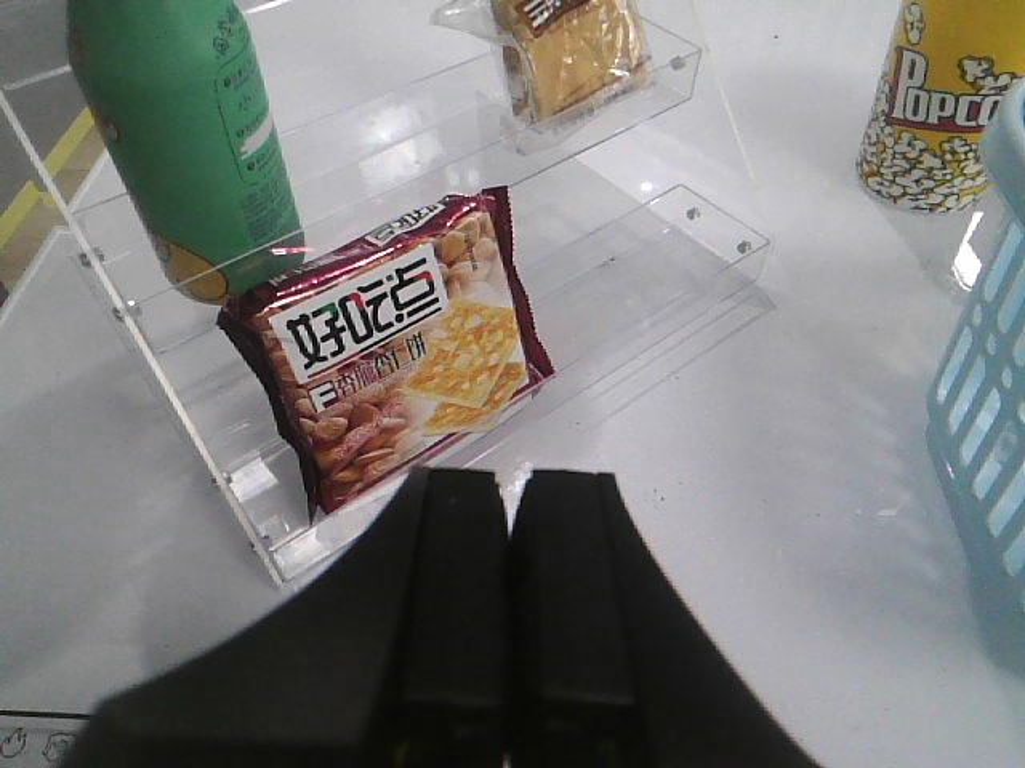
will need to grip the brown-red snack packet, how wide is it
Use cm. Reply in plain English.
The physical width of the brown-red snack packet comes out to 13.6 cm.
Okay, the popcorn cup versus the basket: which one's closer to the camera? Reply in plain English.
Between the popcorn cup and the basket, the lens is nearest to the basket.
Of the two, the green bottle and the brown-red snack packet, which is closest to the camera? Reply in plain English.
Of the brown-red snack packet and the green bottle, the one nearer the lens is the green bottle.
